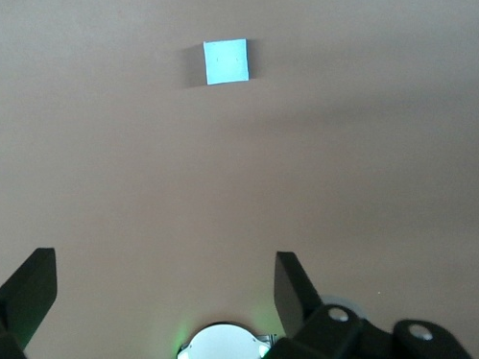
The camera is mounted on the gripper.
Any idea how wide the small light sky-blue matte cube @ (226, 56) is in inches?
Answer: Approximately 2.3 inches.
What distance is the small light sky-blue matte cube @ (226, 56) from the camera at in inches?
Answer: Approximately 21.0 inches.
